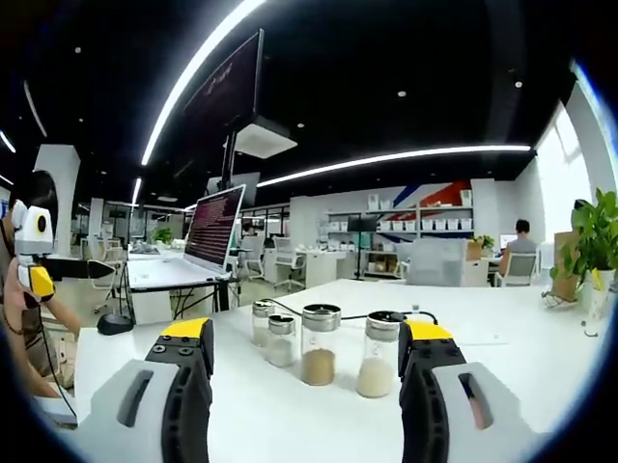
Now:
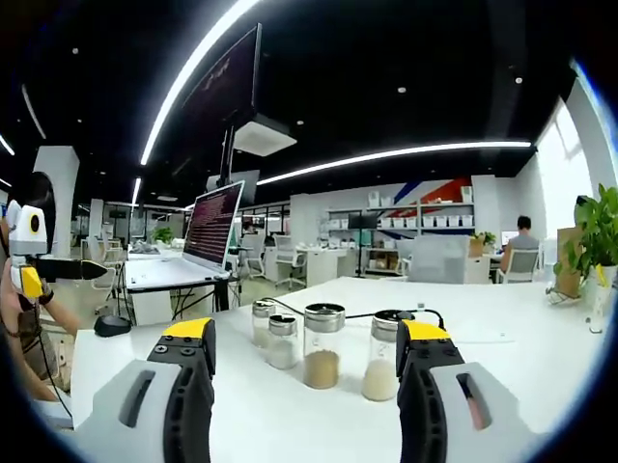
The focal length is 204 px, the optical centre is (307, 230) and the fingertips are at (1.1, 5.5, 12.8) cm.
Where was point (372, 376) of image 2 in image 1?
[366, 374]
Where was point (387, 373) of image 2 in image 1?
[381, 371]
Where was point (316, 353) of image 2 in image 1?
[313, 352]
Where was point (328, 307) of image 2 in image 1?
[325, 308]
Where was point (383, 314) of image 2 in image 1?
[378, 315]
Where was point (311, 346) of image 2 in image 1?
[308, 345]
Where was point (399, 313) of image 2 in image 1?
[392, 314]
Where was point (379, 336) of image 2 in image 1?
[373, 335]
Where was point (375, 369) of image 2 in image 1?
[369, 368]
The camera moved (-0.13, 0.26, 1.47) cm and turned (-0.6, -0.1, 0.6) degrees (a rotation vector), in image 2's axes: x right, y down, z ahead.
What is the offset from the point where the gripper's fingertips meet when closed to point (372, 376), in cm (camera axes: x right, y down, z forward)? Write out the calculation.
Same point in image 1: (366, 374)
Lens distortion: too large to triangulate
Depth by eye ~ 20.1 cm
Right of the camera ~ 8.2 cm
Down from the camera ~ 18.6 cm
From the fingertips = (right, down, depth) - fingertips = (8.2, 18.6, 20.1) - (1.1, 5.5, 12.8) = (7.1, 13.1, 7.3) cm
Between the fingers? no
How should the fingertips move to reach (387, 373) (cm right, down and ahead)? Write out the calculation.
Same point in image 1: (381, 371)
Lens distortion: too large to triangulate
Depth by eye ~ 18.8 cm
Right of the camera ~ 9.7 cm
Down from the camera ~ 17.4 cm
From the fingertips = (right, down, depth) - fingertips = (9.7, 17.4, 18.8) - (1.1, 5.5, 12.8) = (8.6, 11.9, 6.0) cm
Between the fingers? no
